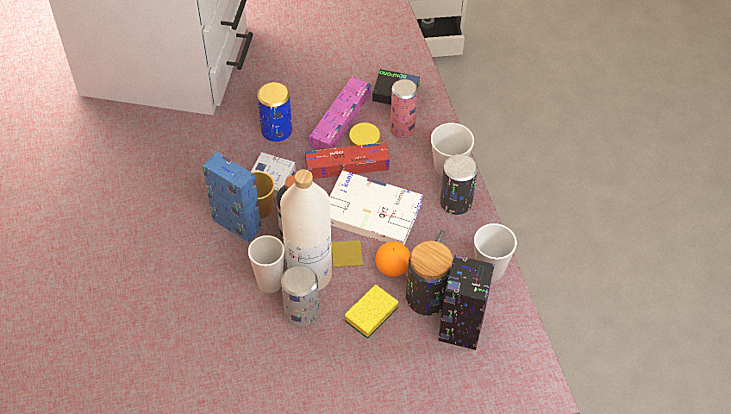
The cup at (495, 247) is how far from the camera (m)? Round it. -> 2.1
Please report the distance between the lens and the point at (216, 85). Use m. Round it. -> 2.2
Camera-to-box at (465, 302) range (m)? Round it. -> 1.9
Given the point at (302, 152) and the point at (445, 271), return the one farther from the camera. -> point at (302, 152)
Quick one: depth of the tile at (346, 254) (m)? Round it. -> 2.1
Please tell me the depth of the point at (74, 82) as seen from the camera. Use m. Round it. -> 2.3
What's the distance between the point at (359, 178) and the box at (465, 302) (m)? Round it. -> 0.4
